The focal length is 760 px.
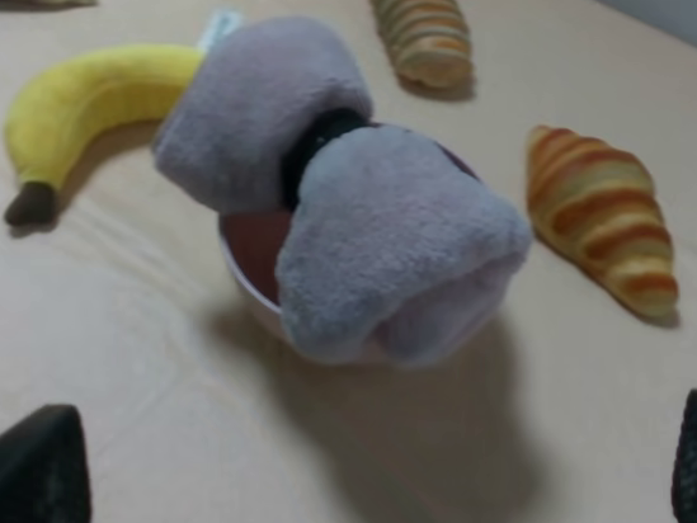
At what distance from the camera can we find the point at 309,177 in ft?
1.054

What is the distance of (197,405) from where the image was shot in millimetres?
396

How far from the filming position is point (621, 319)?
0.455 meters

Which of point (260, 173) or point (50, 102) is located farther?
point (50, 102)

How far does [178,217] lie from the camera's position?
473mm

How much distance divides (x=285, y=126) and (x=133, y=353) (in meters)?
0.158

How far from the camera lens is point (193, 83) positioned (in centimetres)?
35.6

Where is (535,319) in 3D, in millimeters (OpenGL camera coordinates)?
(110, -34, -450)

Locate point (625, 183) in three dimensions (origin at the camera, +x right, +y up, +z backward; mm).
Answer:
(165, 47, -458)

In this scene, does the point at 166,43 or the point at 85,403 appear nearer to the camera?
the point at 85,403

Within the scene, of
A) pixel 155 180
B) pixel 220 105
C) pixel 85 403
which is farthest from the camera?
pixel 155 180

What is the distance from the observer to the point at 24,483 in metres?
0.091

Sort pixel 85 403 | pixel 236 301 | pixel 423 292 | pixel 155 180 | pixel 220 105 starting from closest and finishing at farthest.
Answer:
pixel 423 292, pixel 220 105, pixel 85 403, pixel 236 301, pixel 155 180

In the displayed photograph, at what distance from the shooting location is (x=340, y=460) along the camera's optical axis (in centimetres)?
38.5

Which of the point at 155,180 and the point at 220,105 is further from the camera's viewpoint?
the point at 155,180

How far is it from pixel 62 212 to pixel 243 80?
0.185 metres

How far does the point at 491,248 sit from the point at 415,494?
0.460ft

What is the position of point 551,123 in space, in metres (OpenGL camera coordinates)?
(0.149, 0.101, -0.561)

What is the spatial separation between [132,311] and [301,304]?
0.153m

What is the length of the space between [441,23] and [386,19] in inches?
1.80

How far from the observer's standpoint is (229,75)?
344 mm

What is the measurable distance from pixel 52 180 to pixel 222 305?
130 millimetres

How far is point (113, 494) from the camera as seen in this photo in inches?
14.38
